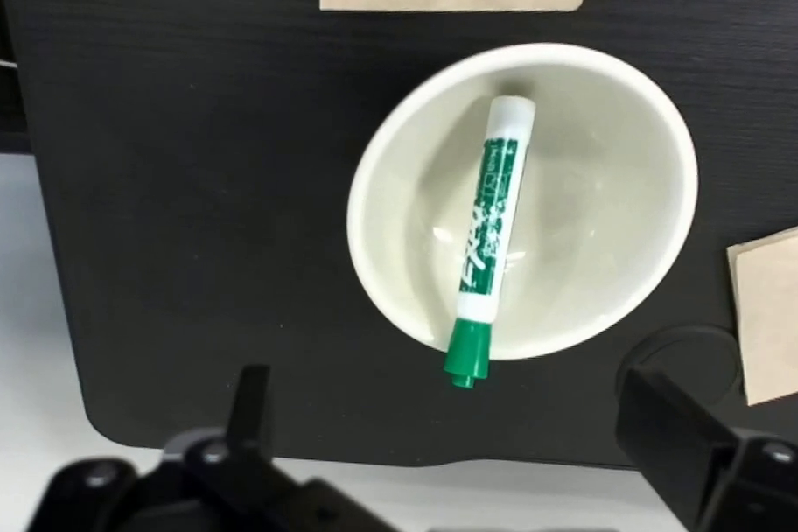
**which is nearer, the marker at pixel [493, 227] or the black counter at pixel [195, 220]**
The marker.

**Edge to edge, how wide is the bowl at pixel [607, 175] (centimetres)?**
Approximately 12.4 centimetres.

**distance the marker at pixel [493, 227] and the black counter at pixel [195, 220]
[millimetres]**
Approximately 147 millimetres.

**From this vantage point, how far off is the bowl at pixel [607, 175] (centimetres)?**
Approximately 26.4 centimetres.

